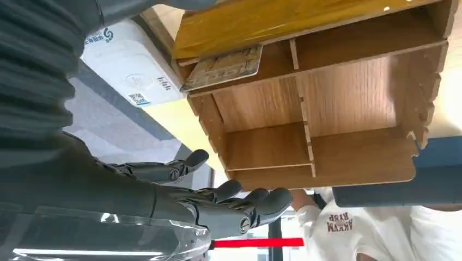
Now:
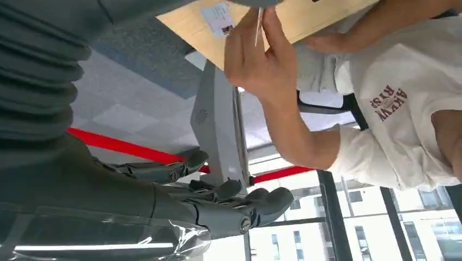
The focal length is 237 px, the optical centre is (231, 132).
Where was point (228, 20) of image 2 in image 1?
hidden
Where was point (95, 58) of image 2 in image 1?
[82, 89]
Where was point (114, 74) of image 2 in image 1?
[96, 106]
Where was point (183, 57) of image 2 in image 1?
hidden
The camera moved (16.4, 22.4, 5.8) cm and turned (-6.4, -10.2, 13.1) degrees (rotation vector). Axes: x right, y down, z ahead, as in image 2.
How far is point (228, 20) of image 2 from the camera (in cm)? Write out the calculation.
In image 1: hidden, so can't triangulate
Estimated depth ≈ 50.6 cm
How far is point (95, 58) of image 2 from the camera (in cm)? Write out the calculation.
In image 1: (82, 89)
Lens distortion: small
With the camera's turn undone = (82, 89) rotated by (6.4, 10.2, -13.1) degrees = (125, 95)
Parallax in y = 95 − 58 = 37 px
Pixels from centre = 95 − 132 = -37 px
Depth = (focal length × move down − pixels from centre × move ahead) ÷ parallax = (237 × 22.4 − (-37) × 5.8) ÷ 37 = (5308.8 − (-214.6)) ÷ 37 = 5523.4 ÷ 37 = 149.3 cm
